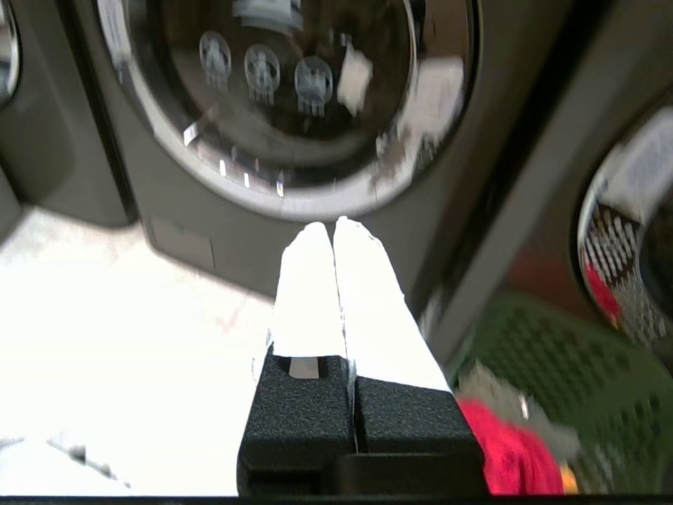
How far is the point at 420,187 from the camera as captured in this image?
72.0 cm

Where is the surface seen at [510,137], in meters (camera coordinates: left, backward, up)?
(-0.237, -0.650, 0.159)

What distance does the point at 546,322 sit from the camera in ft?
2.542

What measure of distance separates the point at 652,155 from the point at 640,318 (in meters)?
0.269

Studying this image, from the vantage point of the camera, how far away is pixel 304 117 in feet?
2.251

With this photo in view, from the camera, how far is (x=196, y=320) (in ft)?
3.330

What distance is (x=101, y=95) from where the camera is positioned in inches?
33.28

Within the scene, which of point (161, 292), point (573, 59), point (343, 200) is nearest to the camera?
point (573, 59)

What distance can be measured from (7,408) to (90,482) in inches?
17.48

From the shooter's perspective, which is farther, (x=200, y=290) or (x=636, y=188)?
(x=200, y=290)

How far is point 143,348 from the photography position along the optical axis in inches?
37.54

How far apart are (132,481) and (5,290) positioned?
22.42 inches

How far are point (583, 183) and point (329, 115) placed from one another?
34.6 centimetres

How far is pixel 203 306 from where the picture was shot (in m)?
1.039

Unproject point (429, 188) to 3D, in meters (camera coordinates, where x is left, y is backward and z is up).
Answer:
(-0.140, -0.714, 0.098)

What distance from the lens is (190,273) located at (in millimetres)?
1088

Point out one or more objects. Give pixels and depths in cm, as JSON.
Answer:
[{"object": "basket", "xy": [580, 365], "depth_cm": 79.7}]
